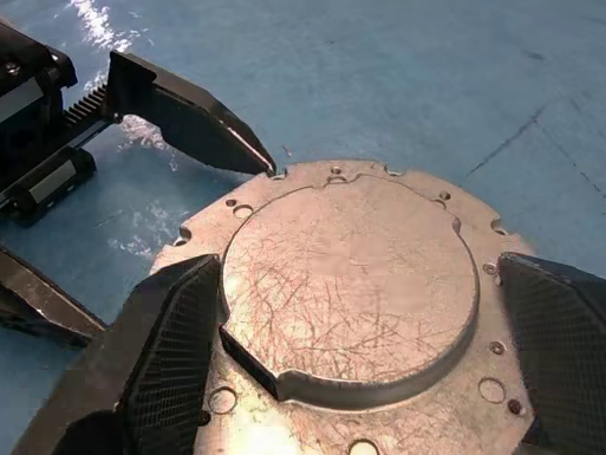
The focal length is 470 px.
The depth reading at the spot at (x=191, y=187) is 17.8 cm.
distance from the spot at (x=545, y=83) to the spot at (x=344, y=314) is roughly 17.6 cm
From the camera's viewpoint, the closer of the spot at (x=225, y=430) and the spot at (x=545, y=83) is the spot at (x=225, y=430).
